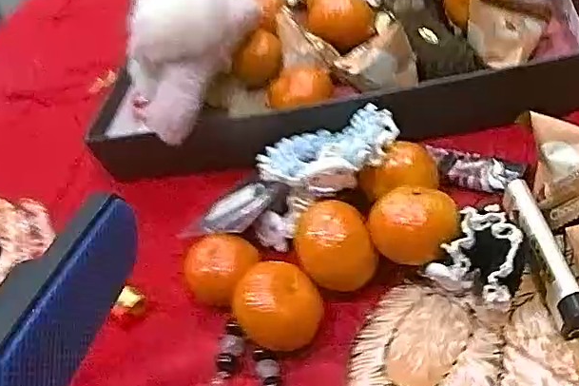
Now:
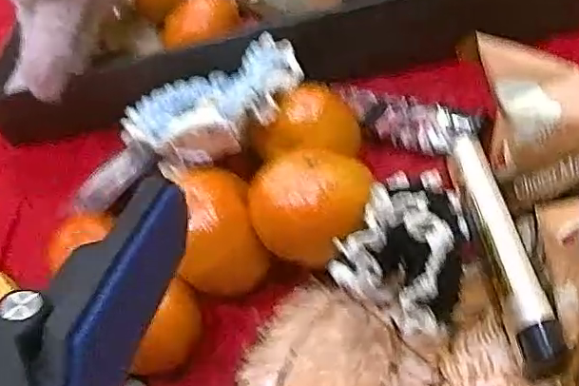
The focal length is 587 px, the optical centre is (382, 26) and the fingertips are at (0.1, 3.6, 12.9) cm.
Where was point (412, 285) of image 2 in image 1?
[497, 270]
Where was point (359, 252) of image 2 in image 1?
[457, 253]
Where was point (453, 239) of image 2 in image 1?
[521, 241]
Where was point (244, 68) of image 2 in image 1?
[353, 127]
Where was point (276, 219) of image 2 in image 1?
[395, 232]
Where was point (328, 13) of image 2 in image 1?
[412, 88]
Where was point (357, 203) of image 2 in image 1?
[451, 221]
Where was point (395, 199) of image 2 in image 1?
[483, 215]
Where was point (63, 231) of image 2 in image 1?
[199, 248]
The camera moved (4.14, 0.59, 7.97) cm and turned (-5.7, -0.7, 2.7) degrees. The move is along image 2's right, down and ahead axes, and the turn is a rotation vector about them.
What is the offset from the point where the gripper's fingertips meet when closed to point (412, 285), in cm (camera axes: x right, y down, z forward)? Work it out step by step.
Match in image 1: (497, 270)
Lens distortion: too large to triangulate
Depth ≈ 13.0 cm
Right of the camera ≈ 0.7 cm
Down from the camera ≈ 6.2 cm
Offset = (right, down, depth) − fingertips = (0.7, 6.2, 13.0) − (0.1, 3.6, 12.9) = (0.6, 2.6, 0.1) cm
Between the fingers? no
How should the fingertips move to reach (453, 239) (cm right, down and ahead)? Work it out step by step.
Match in image 1: (521, 241)
Lens distortion: too large to triangulate
Depth ≈ 13.0 cm
Right of the camera ≈ 1.7 cm
Down from the camera ≈ 5.0 cm
Offset = (right, down, depth) − fingertips = (1.7, 5.0, 13.0) − (0.1, 3.6, 12.9) = (1.6, 1.4, 0.1) cm
Between the fingers? maybe
